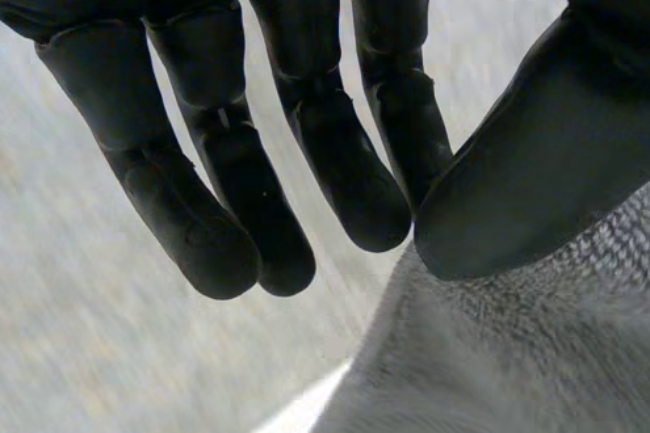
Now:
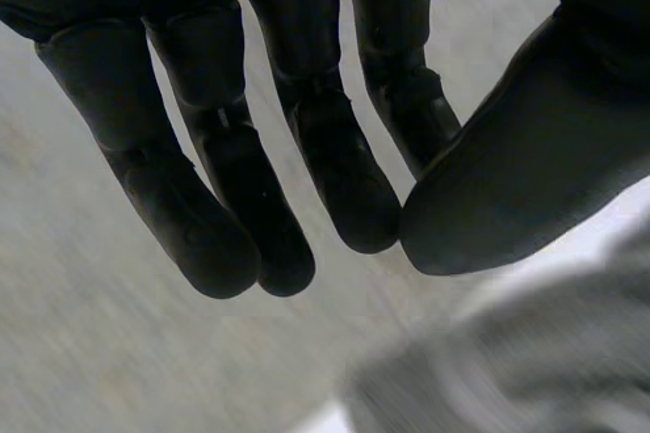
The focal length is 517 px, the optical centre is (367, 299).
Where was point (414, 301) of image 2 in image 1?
[373, 310]
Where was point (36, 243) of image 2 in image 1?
[17, 256]
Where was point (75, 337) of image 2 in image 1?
[55, 344]
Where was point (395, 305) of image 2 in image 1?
[356, 314]
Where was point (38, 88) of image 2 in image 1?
[19, 107]
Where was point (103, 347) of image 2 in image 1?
[81, 353]
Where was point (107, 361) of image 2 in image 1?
[85, 366]
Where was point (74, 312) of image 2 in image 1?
[54, 321]
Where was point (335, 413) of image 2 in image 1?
[297, 415]
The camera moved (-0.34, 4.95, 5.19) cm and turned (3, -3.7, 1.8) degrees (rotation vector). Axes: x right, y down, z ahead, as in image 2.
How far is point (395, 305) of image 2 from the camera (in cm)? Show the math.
Same point in image 1: (356, 314)
Lens distortion: small
Without the rotation = (356, 314) rotated by (-3, 3.7, -1.8) degrees = (390, 341)
Shift in y = 341 − 305 = 36 px
Pixels from centre = 341 − 299 = 42 px
Depth = (focal length × move down − pixels from centre × move ahead) ÷ shift = (517 × 4.95 − 42 × 5.19) ÷ 36 = (2559.15 − 217.98) ÷ 36 = 2341.17 ÷ 36 = 65.0 cm
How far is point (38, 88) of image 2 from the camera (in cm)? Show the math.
Same point in image 1: (19, 107)
Lens distortion: small
Without the rotation = (19, 107) rotated by (-3, 3.7, -1.8) degrees = (66, 154)
Shift in y = 154 − 88 = 66 px
Pixels from centre = 154 − 299 = -145 px
Depth = (focal length × move down − pixels from centre × move ahead) ÷ shift = (517 × 4.95 − (-145) × 5.19) ÷ 66 = (2559.15 − (-752.55)) ÷ 66 = 3311.7 ÷ 66 = 50.2 cm
